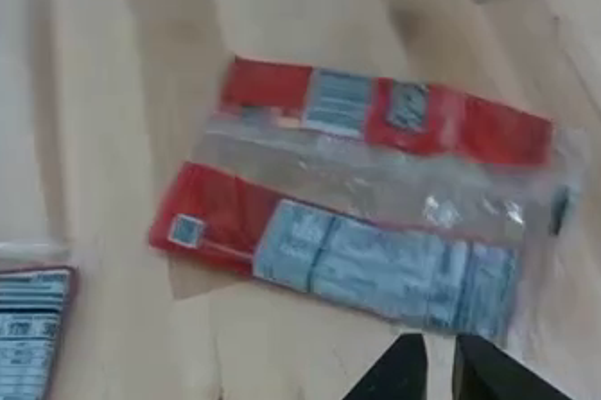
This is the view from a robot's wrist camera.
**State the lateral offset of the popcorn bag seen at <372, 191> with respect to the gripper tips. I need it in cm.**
left by 1.6 cm

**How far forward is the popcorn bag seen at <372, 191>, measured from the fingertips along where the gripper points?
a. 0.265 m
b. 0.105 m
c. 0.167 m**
c

